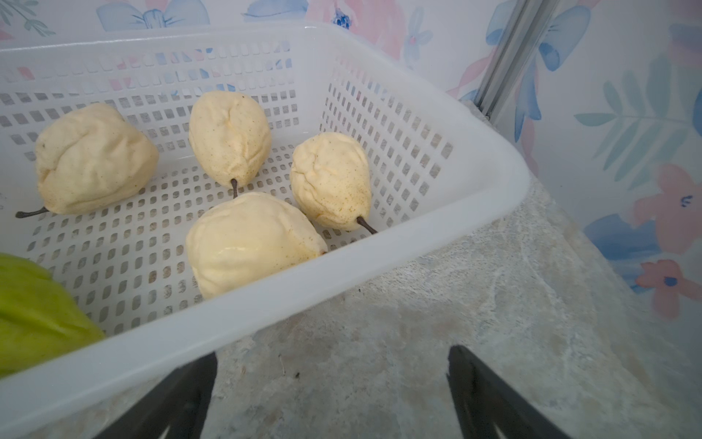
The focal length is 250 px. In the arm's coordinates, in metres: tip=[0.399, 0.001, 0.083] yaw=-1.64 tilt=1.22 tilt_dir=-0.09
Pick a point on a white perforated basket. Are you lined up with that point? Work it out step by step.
White perforated basket: at (349, 102)
Where the gripper would land if lowered straight down: (331, 398)
Gap right in the image ≈ 0.011 m
Gap up in the image ≈ 0.210 m
Image right, in the arm's axes = (cos(yaw), sin(yaw)) = (cos(-1.64), sin(-1.64)) = (-0.069, -0.998)
Image up, in the arm's axes = (-sin(yaw), cos(yaw)) = (0.998, -0.069)
Move = gap right * image right + gap up * image up = 0.011 * (-0.069, -0.998) + 0.210 * (0.998, -0.069) = (0.209, -0.025) m
Target = tip + move = (0.399, 0.001) + (0.209, -0.025) = (0.608, -0.024) m
Distance to move = sqrt(0.209^2 + (-0.025)^2) = 0.210 m
Lined up (within 0.02 m)? 0.210 >= 0.02, so no
